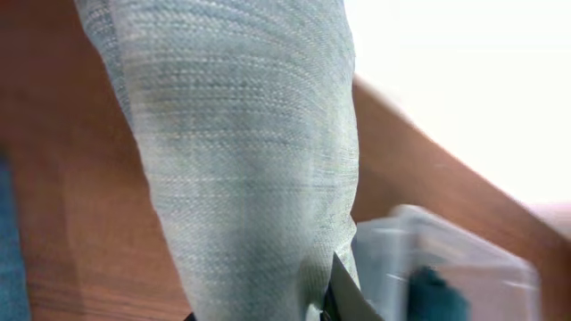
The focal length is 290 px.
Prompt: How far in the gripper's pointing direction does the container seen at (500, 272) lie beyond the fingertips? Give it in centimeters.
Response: 22.4 cm

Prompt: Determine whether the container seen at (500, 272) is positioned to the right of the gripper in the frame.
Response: yes

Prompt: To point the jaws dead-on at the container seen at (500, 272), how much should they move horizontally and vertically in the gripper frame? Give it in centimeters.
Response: right: 30.3 cm, then down: 24.6 cm

